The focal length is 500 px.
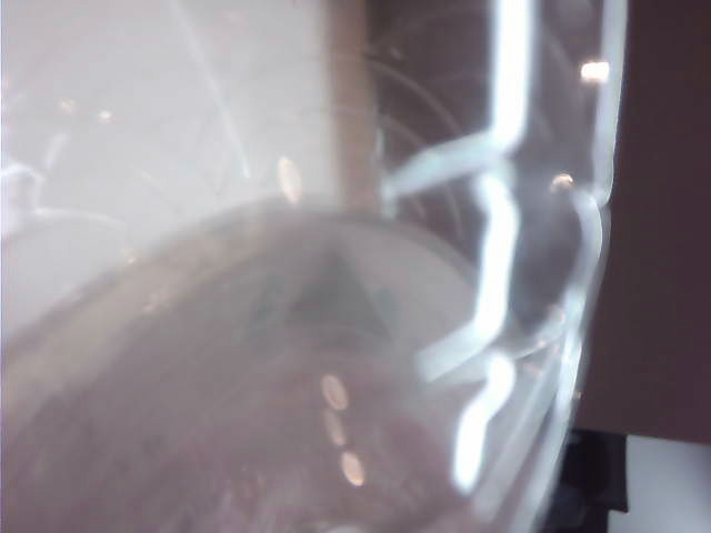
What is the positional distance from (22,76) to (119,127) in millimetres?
131

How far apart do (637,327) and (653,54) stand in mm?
218

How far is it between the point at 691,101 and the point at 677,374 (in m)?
0.219

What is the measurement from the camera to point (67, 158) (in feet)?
0.886

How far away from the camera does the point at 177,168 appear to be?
339mm

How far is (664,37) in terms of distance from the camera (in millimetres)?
377

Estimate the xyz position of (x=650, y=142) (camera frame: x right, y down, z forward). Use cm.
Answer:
(22.7, -9.6, 39.9)

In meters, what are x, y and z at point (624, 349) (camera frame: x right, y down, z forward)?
(0.229, 0.073, 0.442)

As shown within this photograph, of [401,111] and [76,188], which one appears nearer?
[76,188]

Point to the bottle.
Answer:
(332, 293)

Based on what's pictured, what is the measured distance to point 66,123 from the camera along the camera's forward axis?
25.9cm

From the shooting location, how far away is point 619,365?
0.448m

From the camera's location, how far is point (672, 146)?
0.393 m

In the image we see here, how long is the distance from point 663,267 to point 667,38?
0.175 metres

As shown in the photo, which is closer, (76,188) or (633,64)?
(76,188)

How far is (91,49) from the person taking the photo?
0.194m

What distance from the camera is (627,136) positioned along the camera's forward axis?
0.404 meters

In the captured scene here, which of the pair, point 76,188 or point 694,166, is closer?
point 76,188
